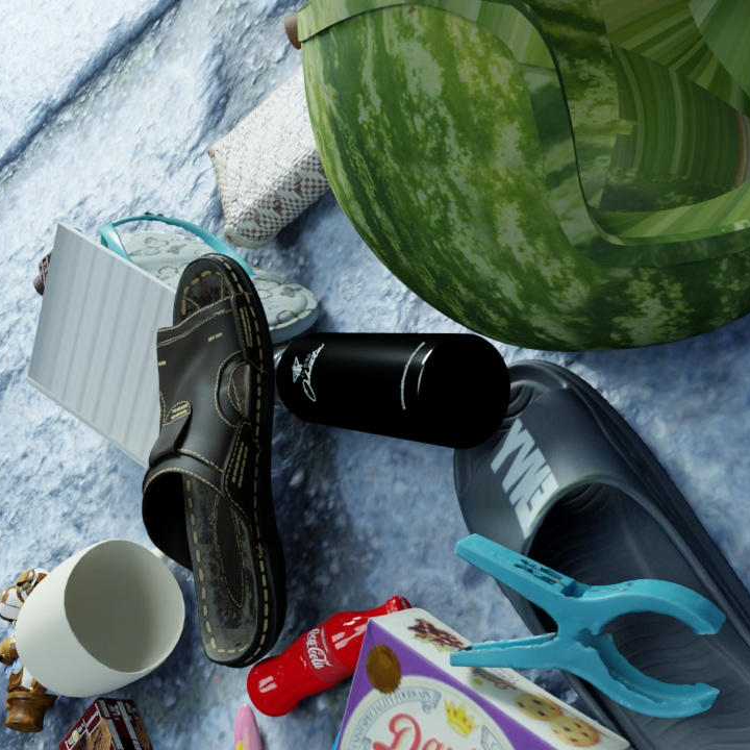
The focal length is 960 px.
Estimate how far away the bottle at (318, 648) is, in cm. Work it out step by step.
Edges: (251, 701), (410, 603)
Physical size ~ 11.3 cm
Size in the image = sqrt((410 - 251)**2 + (701 - 603)**2) = 187 px
Depth = focal length * physical size / size in the image = 960 * 11.3 / 187 = 58.0 cm
